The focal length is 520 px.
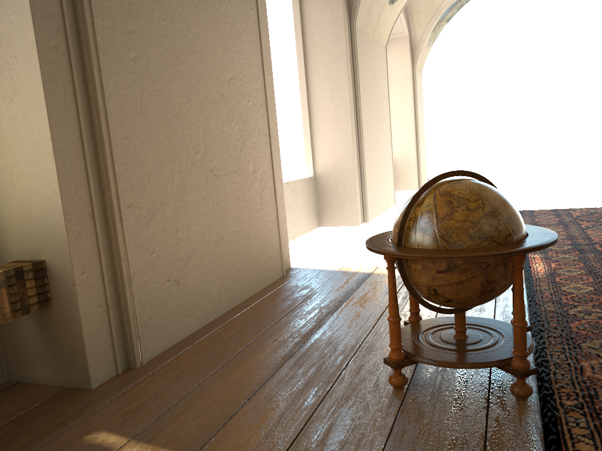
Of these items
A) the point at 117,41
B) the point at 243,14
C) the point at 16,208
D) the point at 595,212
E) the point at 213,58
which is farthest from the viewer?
the point at 595,212

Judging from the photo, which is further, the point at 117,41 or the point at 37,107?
the point at 117,41

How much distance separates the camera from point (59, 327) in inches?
159

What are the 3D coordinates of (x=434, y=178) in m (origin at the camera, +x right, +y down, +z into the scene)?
(0.90, -0.39, 3.52)

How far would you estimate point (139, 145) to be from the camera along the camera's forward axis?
4.46 meters

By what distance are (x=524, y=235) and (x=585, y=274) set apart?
3056mm

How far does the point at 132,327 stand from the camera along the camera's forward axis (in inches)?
170

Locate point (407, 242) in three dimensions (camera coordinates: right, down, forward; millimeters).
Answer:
(705, 46, 3442)

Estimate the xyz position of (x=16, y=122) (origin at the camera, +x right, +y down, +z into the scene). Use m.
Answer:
(-2.08, -0.83, 3.81)

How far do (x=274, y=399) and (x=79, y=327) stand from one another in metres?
1.60

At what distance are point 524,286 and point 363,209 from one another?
19.8ft

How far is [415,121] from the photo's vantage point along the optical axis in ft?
60.4

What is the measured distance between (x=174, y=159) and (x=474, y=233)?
2.93 meters

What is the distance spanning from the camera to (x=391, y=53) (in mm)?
17894

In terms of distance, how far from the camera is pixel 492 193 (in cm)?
339

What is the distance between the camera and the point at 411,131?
1812 centimetres

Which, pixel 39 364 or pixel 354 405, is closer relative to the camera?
pixel 354 405

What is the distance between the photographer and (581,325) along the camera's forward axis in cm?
437

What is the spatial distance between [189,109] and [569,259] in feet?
16.3

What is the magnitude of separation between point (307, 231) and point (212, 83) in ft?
18.4

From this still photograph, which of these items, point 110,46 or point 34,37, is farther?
point 110,46

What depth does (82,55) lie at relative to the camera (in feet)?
13.1

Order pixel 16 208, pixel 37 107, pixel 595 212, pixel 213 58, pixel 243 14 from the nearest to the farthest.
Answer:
1. pixel 37 107
2. pixel 16 208
3. pixel 213 58
4. pixel 243 14
5. pixel 595 212
